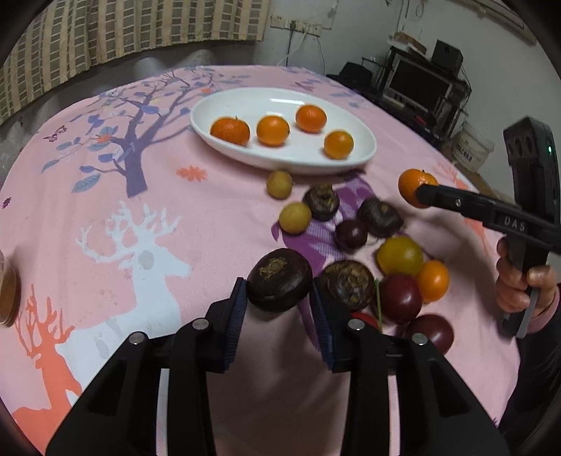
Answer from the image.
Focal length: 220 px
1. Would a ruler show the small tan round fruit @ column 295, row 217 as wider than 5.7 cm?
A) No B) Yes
A) No
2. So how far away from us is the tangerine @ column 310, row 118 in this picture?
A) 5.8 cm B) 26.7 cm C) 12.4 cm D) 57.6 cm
B) 26.7 cm
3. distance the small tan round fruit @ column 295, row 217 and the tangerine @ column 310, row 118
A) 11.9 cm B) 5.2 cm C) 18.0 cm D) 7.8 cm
C) 18.0 cm
